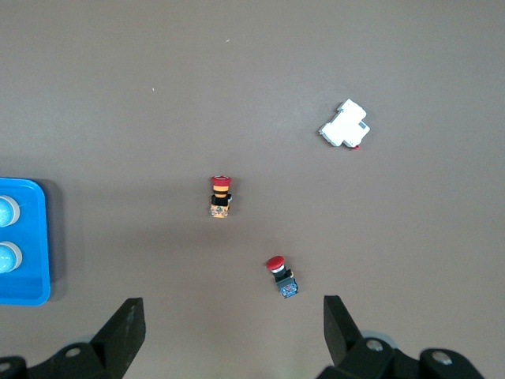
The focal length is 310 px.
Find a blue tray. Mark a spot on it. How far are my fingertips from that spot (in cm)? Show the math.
Where the fingertips would meet: pixel (234, 302), depth ≈ 16.4 cm
Blue tray: pixel (25, 286), depth ≈ 64.0 cm
Forward = object depth - fingertip depth = 64.0 - 16.4 = 47.6 cm
Right of the fingertips ≈ -47.3 cm
Down from the fingertips ≈ 14.2 cm
Total distance = sqrt(forward^2 + right^2 + down^2) = sqrt(47.6^2 + (-47.3)^2 + 14.2^2) = 68.6 cm
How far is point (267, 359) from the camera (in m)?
0.661
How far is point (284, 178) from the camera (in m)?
0.599
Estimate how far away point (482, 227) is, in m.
0.602
